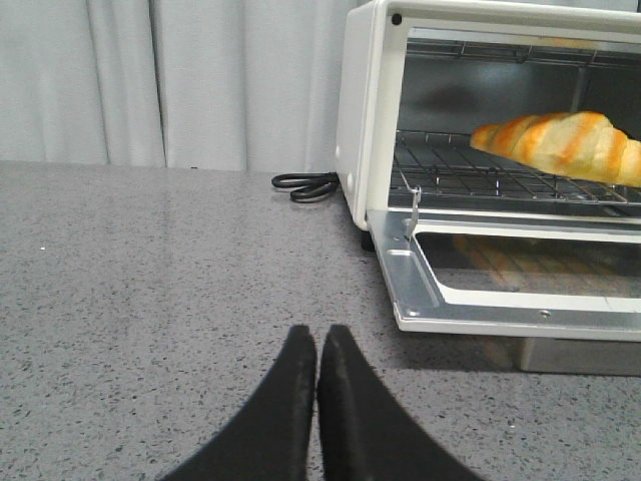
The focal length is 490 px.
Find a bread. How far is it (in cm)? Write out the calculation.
Pixel: (579, 145)
Endpoints: (554, 173), (563, 113)
Size in pixels = √((563 − 554)² + (173 − 113)²) = 61 px
Physical size ≈ 5.3 cm
Distance = focal length × physical size ÷ size in pixels = 490 × 5.3 ÷ 61 = 42.6 cm
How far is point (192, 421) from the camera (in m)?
0.233
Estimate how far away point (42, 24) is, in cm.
57.9
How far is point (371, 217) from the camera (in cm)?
39.3
